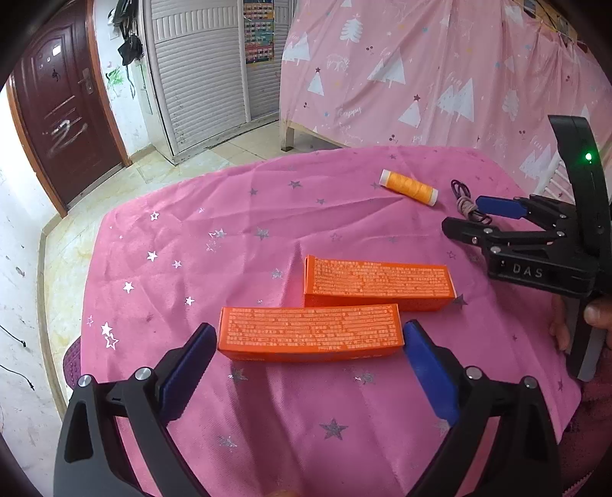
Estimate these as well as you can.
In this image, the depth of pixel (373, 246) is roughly 17 centimetres.
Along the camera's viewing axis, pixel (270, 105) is 186 centimetres out.
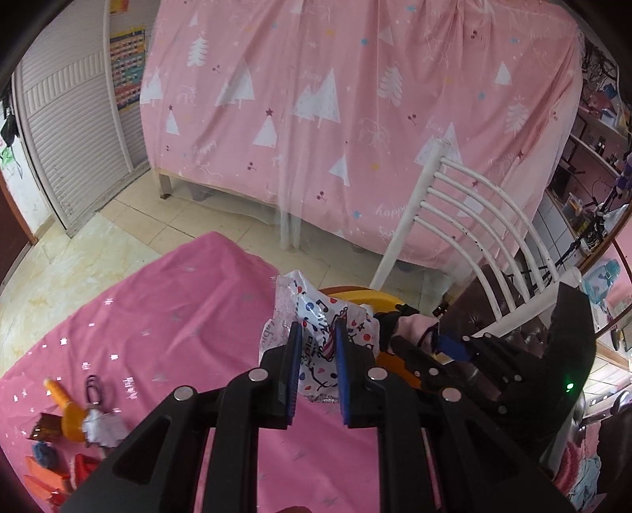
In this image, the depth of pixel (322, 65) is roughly 66 centimetres.
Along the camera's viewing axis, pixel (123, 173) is 139 centimetres out.
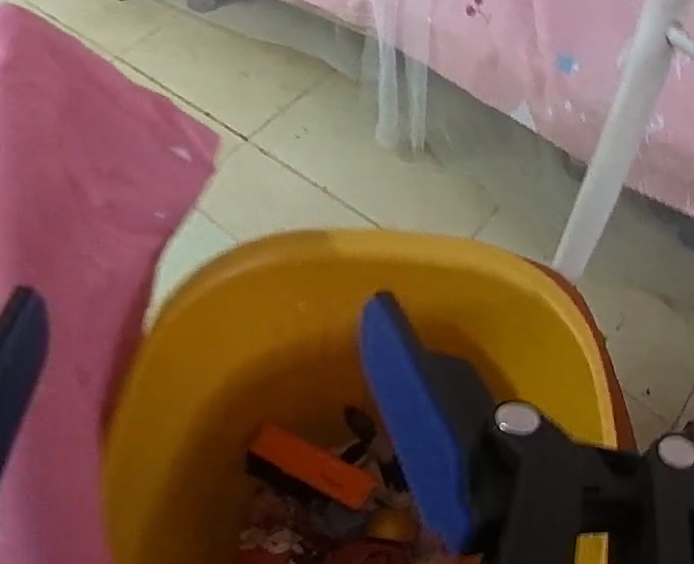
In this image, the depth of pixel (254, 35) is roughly 135 centimetres.
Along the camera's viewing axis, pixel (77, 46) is 26 centimetres out.
